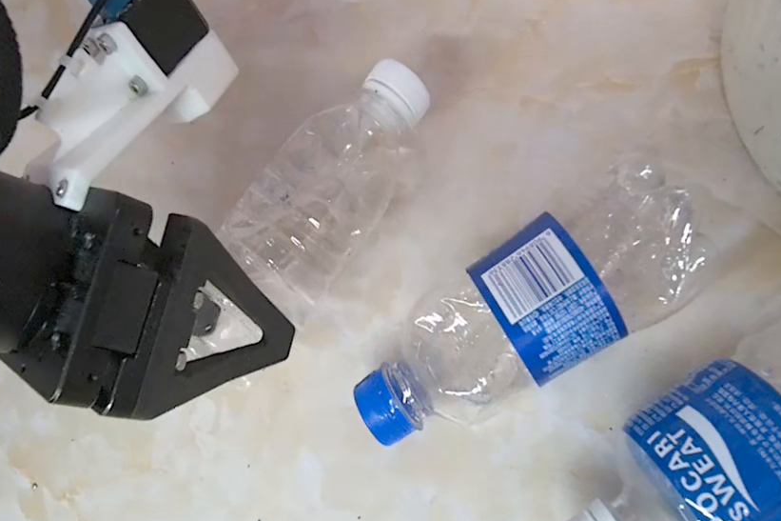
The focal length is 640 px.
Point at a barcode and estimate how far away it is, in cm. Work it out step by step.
Location: (533, 271)
Edge pixels: (494, 299), (568, 252)
Size in the image = √((568 - 494)² + (299 - 252)²) = 88 px
Actual size ≈ 3.4 cm
Distance = focal length · actual size / size in the image = 640 · 3.4 / 88 = 24.7 cm
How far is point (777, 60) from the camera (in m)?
0.236
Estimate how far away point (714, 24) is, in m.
0.316
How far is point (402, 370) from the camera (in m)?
0.287
